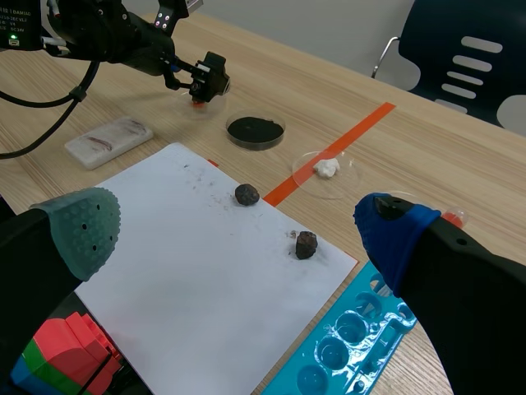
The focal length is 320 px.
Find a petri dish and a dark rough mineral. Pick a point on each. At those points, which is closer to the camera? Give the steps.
Petri dish: at (337, 187), depth ≈ 41.7 cm
Dark rough mineral: at (306, 242), depth ≈ 33.4 cm
Compare the depths: 33.4 < 41.7
Closer: dark rough mineral
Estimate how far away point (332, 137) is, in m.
0.493
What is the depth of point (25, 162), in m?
0.430
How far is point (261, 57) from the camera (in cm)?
68.1
